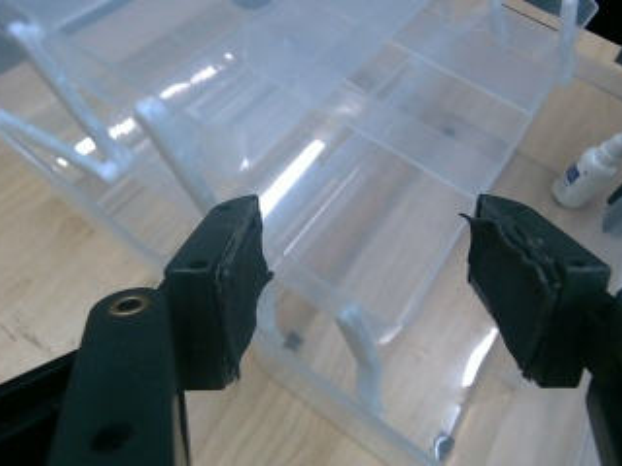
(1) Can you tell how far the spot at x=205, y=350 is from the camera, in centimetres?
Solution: 8.0 centimetres.
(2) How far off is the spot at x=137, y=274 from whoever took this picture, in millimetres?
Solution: 313 millimetres.
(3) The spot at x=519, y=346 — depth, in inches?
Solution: 3.2 inches.
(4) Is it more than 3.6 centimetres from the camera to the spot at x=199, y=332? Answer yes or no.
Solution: Yes.
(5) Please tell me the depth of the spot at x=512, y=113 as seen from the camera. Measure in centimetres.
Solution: 42.6 centimetres.
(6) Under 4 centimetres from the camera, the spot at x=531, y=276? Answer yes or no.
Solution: No.
